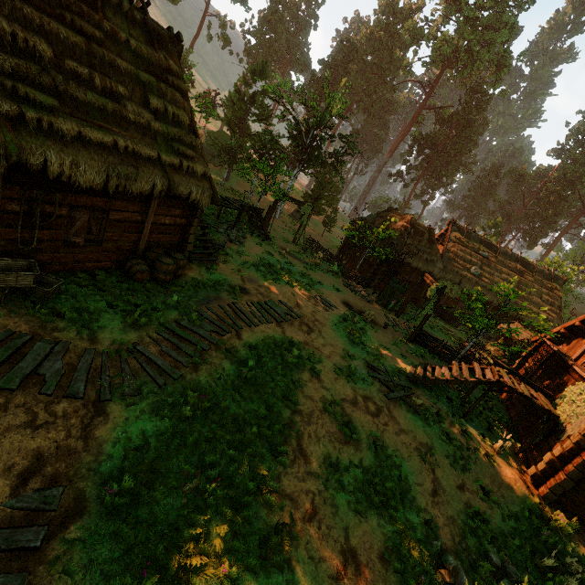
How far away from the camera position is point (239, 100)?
3444 cm

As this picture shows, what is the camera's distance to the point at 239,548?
17.1 ft

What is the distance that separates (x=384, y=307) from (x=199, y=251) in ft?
44.9

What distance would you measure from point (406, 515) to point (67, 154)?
1218 cm

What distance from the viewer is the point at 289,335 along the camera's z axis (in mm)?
11742

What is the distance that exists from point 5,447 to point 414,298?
89.7 feet

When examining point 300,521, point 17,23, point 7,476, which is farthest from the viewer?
point 17,23

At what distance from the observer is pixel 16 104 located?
6203mm

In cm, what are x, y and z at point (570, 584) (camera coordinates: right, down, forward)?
(709, 744, 745)

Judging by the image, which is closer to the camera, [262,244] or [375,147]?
[262,244]

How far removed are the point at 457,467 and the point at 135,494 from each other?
9.58 m

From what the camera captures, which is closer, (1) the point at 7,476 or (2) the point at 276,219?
(1) the point at 7,476

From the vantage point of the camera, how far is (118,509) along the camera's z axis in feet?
16.1

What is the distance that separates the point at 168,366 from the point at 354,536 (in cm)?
574

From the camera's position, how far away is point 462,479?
9328 mm

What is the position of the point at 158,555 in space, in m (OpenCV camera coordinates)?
(-2.11, 4.14, 4.61)

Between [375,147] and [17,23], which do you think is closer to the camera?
[17,23]

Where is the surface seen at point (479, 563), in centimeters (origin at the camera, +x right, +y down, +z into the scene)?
(460, 667, 720)

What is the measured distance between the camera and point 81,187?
7945 mm

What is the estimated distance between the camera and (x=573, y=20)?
68750mm

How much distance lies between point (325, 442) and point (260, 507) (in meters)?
2.61

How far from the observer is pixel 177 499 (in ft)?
17.7

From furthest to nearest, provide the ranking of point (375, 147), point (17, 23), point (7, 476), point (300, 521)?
point (375, 147)
point (17, 23)
point (300, 521)
point (7, 476)
